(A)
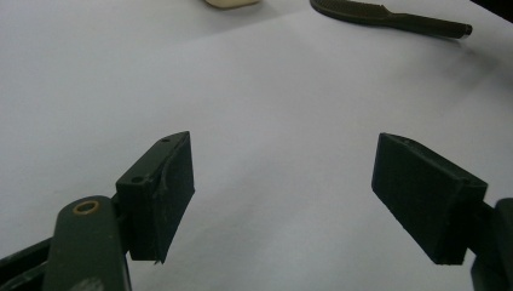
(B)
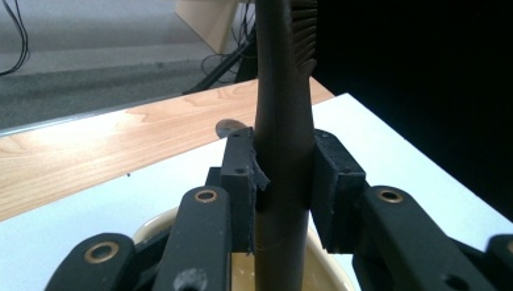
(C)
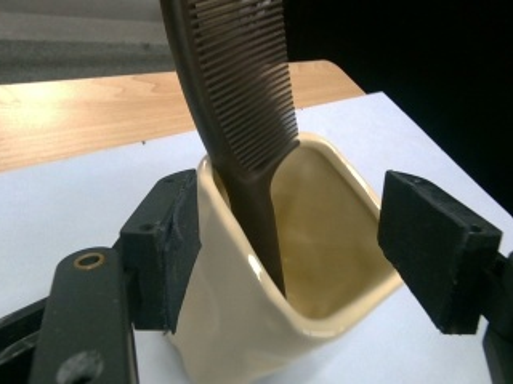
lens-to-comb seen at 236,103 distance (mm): 113
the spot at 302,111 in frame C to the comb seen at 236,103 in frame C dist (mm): 302
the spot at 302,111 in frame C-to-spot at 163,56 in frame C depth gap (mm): 1145
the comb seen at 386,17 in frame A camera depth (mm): 333
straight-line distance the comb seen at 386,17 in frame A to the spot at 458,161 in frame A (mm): 205
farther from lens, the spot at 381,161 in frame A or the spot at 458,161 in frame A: spot at 458,161 in frame A
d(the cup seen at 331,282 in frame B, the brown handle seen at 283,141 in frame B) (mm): 80
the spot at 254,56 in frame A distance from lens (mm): 246
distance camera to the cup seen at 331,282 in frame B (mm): 130
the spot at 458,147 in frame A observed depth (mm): 239
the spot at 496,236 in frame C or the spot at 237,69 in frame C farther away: spot at 237,69 in frame C
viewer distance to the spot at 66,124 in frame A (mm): 168
